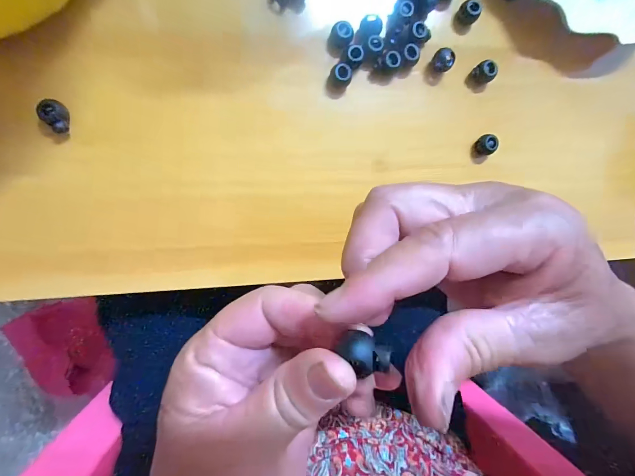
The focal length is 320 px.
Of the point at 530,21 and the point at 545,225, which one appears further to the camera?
the point at 530,21

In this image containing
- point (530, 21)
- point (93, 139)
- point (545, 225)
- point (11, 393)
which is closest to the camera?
point (545, 225)

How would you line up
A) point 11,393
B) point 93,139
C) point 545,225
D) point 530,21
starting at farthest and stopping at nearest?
point 11,393, point 530,21, point 93,139, point 545,225

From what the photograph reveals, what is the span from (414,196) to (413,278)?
36 millimetres

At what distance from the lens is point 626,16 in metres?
0.253

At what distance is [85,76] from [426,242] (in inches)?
9.50

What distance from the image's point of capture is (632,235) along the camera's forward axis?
291 millimetres

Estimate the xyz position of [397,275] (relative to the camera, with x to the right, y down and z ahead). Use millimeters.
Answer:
(25, 11, 100)

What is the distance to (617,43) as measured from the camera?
0.241 meters

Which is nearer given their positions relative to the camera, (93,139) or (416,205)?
(416,205)

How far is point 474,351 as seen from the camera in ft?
0.360

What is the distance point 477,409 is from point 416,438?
0.623ft

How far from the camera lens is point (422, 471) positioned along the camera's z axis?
0.245m

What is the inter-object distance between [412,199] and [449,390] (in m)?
0.066

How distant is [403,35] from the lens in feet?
0.758

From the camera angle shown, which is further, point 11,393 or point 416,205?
point 11,393

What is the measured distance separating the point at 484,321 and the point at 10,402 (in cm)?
98.8

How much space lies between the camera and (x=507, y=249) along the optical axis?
0.340 feet

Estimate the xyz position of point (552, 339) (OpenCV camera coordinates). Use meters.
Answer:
(0.083, 0.036, 0.115)

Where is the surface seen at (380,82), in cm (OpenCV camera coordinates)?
(4.7, -11.7, 24.3)

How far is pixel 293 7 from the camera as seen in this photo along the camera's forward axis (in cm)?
22.7

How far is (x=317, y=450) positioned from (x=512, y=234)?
0.801ft

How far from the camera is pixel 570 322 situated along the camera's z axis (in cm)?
11.5
